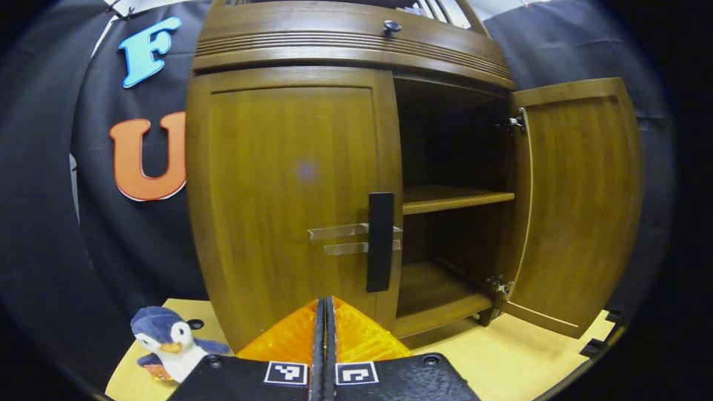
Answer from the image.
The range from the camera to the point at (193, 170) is 0.218m.
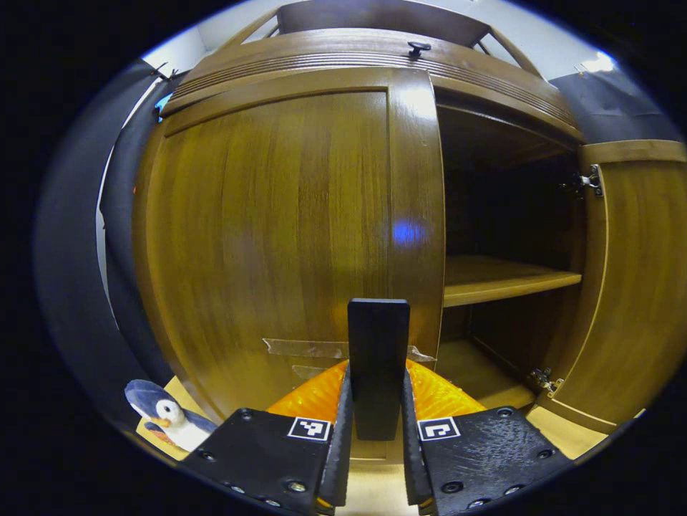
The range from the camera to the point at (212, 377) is 0.186m.
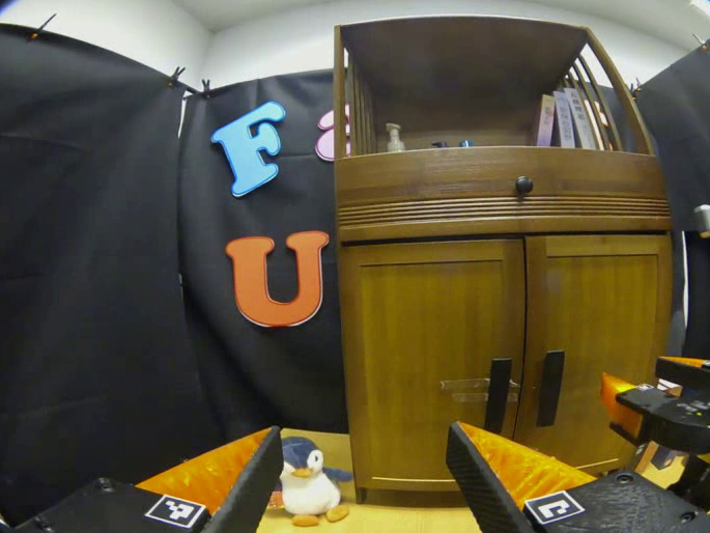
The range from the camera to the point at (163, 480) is 0.078m.
